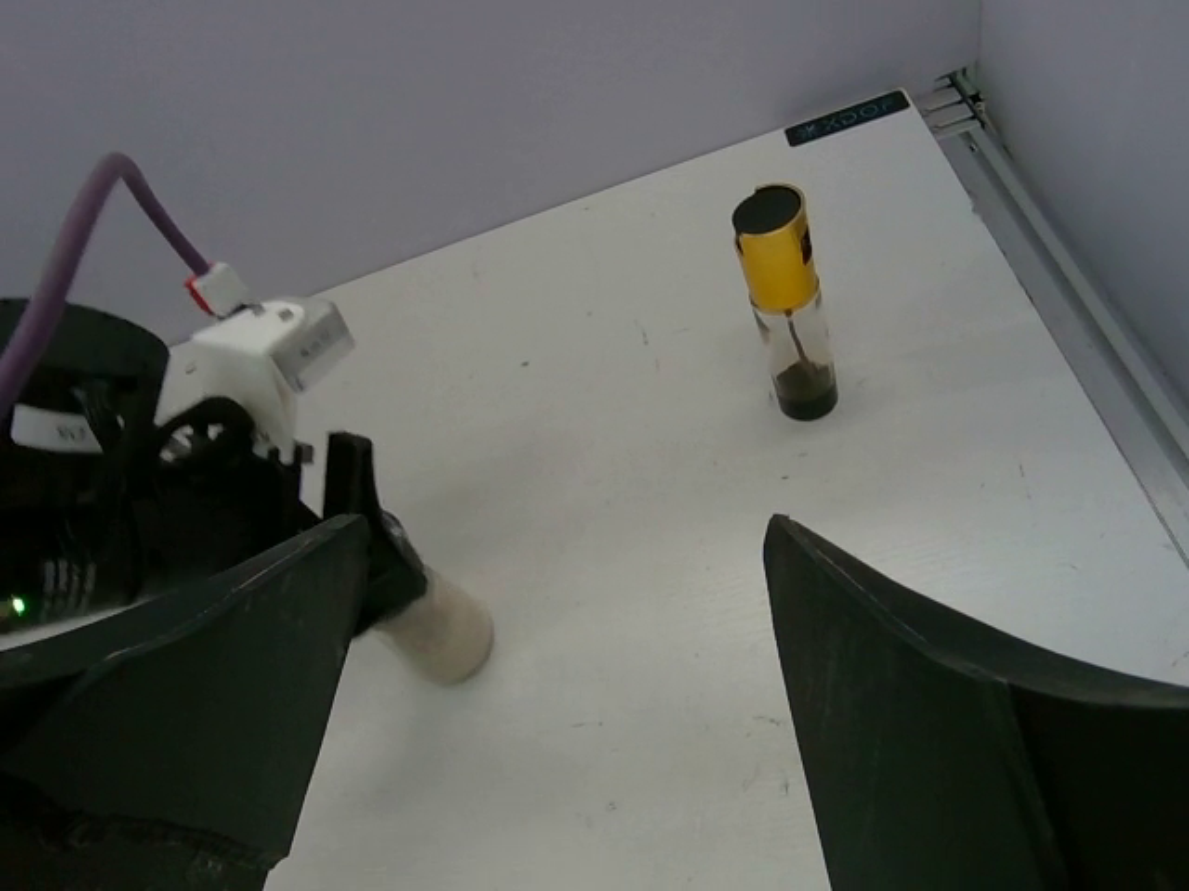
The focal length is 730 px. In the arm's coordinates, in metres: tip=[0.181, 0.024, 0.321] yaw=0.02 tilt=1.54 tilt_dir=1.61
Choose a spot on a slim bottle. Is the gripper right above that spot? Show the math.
Slim bottle: at (773, 245)
Where the gripper would land: (803, 819)
Error right in the image ≈ 0.050 m, ignoring height (the point only appears left of the landing spot because of the viewpoint)
Error up in the image ≈ 0.251 m
Image right, in the arm's axes = (cos(yaw), sin(yaw)) = (cos(0.02), sin(0.02)) = (1.000, 0.020)
Image up, in the arm's axes = (-sin(yaw), cos(yaw)) = (-0.020, 1.000)
Move = error right × image right + error up × image up = 0.050 × (1.000, 0.020) + 0.251 × (-0.020, 1.000) = (0.045, 0.252) m
Goal = tip + move = (0.181, 0.024) + (0.045, 0.252) = (0.226, 0.276) m
Length of the move = √(0.045² + 0.252²) = 0.256 m
Lined up (within 0.02 m)? 0.256 ≥ 0.02, so no
